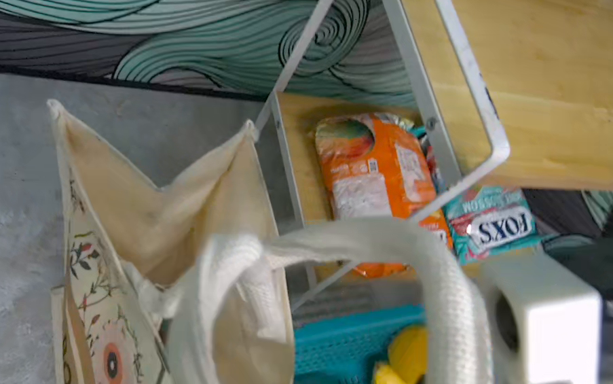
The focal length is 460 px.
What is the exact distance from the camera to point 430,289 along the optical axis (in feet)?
0.435

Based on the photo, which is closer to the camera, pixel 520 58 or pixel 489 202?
pixel 520 58

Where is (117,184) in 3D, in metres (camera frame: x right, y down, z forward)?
(-0.108, -0.004, 0.249)

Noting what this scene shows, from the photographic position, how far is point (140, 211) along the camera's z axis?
0.873 ft

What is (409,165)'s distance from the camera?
19.04 inches

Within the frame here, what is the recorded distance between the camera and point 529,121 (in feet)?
1.104

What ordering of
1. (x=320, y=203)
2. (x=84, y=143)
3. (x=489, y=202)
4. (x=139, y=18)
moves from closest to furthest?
1. (x=84, y=143)
2. (x=320, y=203)
3. (x=489, y=202)
4. (x=139, y=18)

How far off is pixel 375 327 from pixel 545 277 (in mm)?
364

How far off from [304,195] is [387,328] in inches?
6.83

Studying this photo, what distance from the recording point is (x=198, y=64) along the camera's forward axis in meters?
0.664

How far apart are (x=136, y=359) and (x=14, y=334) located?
11.17 inches

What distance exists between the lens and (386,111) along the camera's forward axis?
54.8 centimetres

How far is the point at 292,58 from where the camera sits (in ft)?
1.526

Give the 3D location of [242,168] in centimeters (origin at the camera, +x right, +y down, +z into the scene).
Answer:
(-3.8, -1.1, 26.2)

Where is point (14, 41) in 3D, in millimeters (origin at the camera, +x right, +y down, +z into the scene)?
(-358, -173, 537)

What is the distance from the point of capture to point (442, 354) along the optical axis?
123 mm

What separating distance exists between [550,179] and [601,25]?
20.1 centimetres

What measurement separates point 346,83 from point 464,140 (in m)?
0.523

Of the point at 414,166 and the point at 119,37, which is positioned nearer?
the point at 414,166

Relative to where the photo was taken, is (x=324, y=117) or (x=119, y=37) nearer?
(x=324, y=117)

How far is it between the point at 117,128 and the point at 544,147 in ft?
1.530

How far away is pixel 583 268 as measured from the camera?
14.7 centimetres

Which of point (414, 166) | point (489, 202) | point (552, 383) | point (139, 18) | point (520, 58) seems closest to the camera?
point (552, 383)
